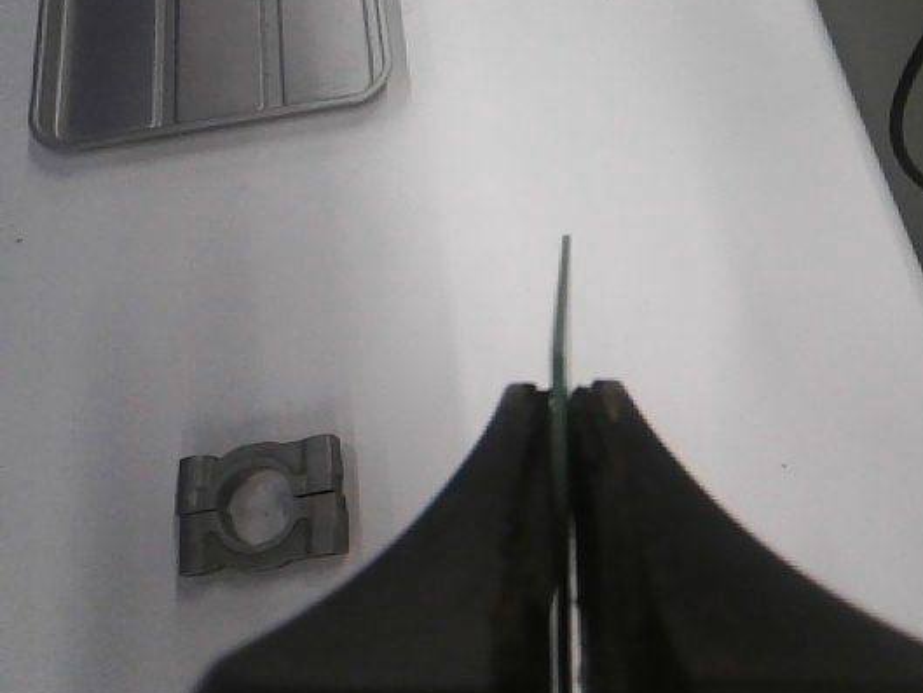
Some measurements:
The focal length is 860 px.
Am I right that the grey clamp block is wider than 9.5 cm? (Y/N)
N

